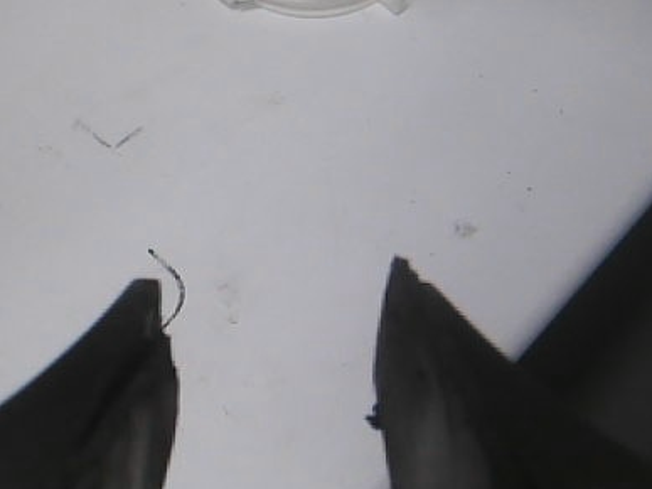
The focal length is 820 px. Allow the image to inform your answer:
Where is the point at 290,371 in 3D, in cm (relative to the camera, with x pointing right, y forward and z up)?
(-1.5, 36.1, -5.4)

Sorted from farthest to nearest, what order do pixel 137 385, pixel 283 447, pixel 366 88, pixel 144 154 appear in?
pixel 366 88 → pixel 144 154 → pixel 283 447 → pixel 137 385

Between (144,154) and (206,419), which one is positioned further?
(144,154)

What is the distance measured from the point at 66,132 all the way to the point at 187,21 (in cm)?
9.6

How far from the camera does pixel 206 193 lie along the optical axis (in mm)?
400

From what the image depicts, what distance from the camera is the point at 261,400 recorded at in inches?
13.97

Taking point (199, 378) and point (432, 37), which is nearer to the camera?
point (199, 378)

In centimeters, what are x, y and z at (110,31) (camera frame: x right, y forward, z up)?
(-12.0, 44.5, 11.8)

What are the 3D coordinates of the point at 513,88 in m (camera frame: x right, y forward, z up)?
(0.099, 0.439, 0.083)

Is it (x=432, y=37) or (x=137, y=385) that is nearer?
(x=137, y=385)

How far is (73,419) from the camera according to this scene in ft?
0.27

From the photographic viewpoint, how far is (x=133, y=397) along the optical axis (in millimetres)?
98

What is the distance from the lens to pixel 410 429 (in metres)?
0.11

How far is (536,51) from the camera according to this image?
45.1 centimetres

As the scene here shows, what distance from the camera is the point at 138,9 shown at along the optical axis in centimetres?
45.3

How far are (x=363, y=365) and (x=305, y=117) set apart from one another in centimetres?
13.4

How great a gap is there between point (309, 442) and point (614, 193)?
0.19 metres

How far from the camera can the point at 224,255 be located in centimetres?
38.5

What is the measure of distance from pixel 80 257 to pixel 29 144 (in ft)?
0.24

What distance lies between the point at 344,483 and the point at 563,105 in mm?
223

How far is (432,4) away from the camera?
0.47m

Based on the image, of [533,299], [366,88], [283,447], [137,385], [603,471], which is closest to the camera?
[603,471]

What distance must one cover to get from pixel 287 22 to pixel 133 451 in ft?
1.26
